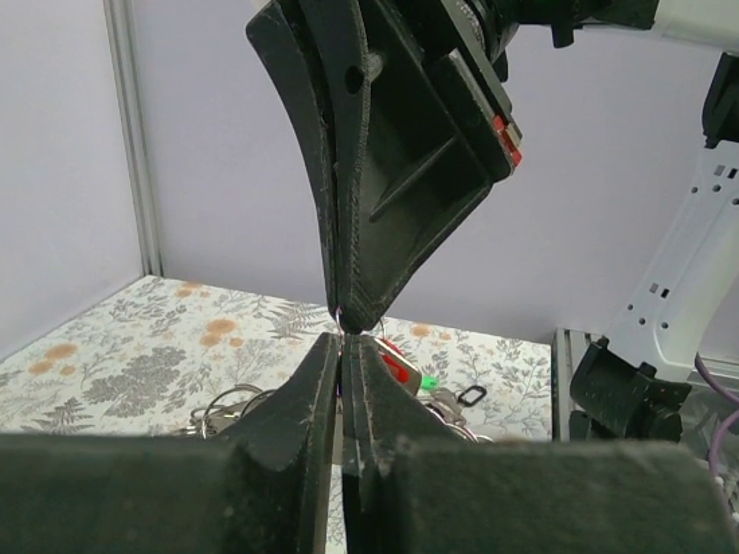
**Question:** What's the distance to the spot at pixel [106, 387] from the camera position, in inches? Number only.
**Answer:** 25.1

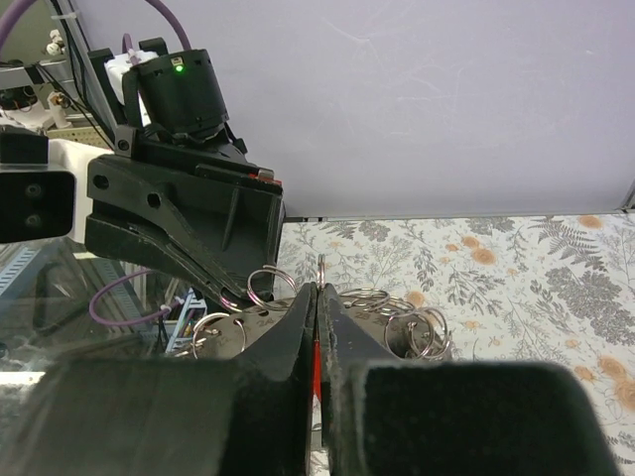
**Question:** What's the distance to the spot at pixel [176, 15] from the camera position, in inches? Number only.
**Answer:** 23.8

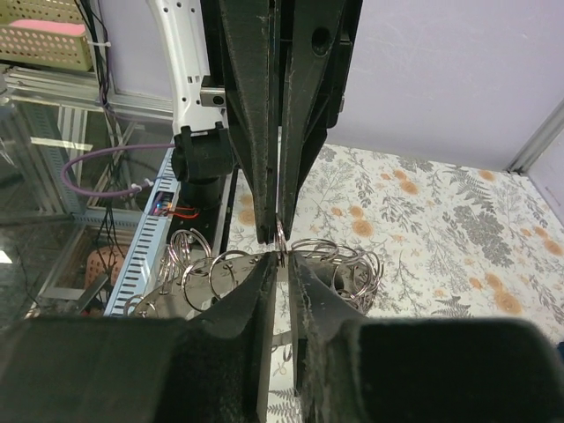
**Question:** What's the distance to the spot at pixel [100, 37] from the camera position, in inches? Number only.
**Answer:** 26.3

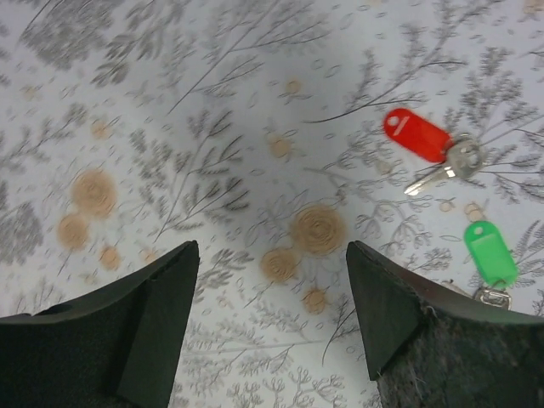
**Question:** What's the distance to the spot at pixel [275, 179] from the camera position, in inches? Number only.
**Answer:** 9.6

